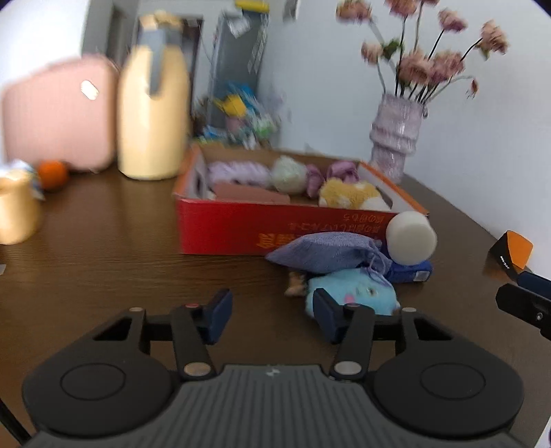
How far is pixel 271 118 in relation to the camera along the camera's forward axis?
6.502ft

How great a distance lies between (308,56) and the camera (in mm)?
1485

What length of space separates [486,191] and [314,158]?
0.50m

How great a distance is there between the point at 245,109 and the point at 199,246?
2391mm

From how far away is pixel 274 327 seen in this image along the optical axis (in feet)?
0.70

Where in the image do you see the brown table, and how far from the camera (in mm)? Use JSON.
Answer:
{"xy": [121, 242], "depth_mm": 272}

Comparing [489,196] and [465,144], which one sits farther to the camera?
[465,144]

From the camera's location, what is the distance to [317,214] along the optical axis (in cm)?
27.4

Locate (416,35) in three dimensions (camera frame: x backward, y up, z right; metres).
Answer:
(-0.632, 0.722, 0.526)

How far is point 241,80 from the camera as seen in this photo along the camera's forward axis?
2606 mm

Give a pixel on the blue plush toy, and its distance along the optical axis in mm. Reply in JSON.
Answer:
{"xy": [357, 289], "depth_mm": 212}

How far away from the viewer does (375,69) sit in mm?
915

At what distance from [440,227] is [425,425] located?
0.53 meters

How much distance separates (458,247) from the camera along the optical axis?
40.0cm

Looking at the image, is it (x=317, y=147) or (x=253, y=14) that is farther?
(x=253, y=14)

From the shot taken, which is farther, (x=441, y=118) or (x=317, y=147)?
(x=317, y=147)

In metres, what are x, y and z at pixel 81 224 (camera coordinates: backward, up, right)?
(-0.284, 0.009, -0.268)

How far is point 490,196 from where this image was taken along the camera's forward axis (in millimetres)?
503
